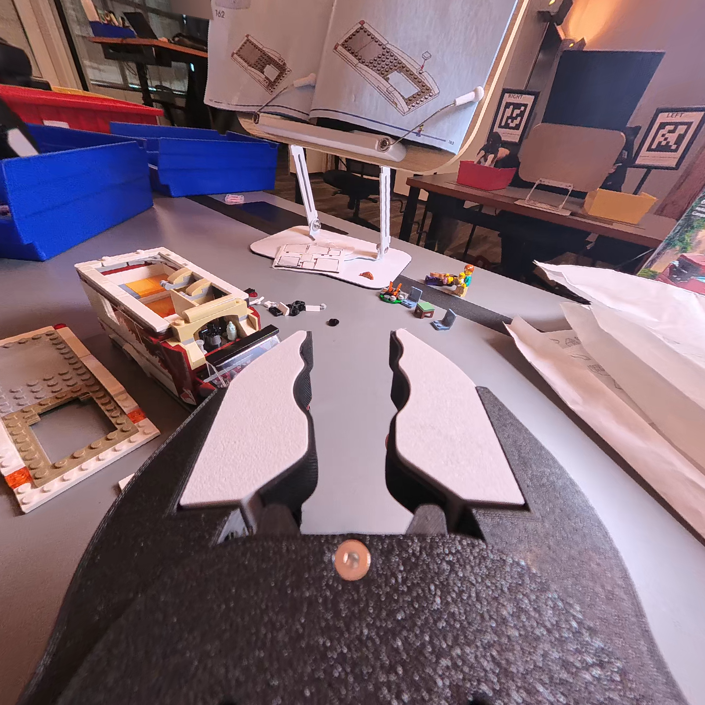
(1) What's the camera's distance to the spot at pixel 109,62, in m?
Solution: The camera is 4.143 m from the spot at pixel 109,62.
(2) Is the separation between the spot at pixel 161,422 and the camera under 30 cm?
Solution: Yes.
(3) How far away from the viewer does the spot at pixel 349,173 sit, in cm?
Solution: Roughly 240.7 cm.
